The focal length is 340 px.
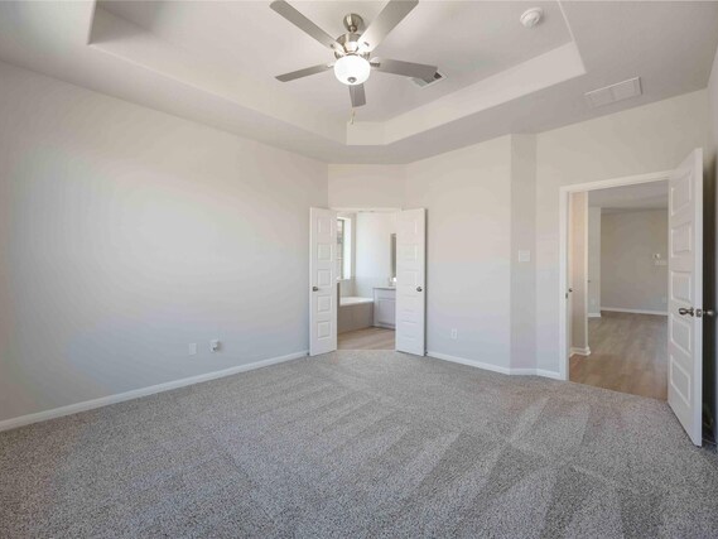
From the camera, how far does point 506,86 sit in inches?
119

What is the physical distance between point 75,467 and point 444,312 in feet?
12.5

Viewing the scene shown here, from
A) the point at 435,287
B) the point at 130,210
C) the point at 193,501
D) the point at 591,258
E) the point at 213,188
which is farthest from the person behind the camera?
the point at 591,258

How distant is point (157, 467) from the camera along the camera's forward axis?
2099 mm

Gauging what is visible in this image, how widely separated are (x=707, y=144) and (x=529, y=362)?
2.52 m

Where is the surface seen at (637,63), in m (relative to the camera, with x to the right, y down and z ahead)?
(2.06, -1.52, 2.51)

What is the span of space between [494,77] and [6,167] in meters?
4.04

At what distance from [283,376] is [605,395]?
3220mm

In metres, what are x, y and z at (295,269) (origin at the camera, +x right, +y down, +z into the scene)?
(-0.84, 0.00, 4.53)

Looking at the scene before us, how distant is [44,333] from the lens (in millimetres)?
2727

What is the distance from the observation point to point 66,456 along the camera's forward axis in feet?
7.29

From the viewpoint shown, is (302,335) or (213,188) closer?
(213,188)

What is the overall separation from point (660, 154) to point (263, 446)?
13.6ft

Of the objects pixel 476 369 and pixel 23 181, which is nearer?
pixel 23 181

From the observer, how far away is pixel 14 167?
8.46 feet

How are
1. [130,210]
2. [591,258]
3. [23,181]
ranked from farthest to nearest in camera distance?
1. [591,258]
2. [130,210]
3. [23,181]

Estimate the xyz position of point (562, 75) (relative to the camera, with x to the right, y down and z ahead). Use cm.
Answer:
(162, -155, 271)

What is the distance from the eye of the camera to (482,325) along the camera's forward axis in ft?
13.5

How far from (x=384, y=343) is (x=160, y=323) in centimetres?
319

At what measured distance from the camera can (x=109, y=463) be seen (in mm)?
2141

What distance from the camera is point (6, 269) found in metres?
2.57

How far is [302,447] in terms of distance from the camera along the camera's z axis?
2.32 meters

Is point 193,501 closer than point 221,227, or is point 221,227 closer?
point 193,501
